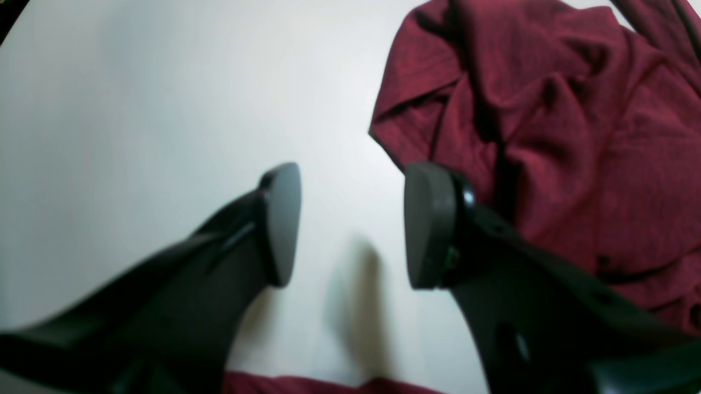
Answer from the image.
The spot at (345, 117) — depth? 0.168 meters.
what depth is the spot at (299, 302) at 0.147 meters.
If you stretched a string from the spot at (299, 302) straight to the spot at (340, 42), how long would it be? 0.150 meters.
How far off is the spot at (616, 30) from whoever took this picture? 0.161 meters.
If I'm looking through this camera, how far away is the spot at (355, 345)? 0.143 meters.
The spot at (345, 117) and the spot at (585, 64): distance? 0.134 meters.
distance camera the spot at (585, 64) 0.160 meters.
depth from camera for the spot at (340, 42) 0.179 meters.
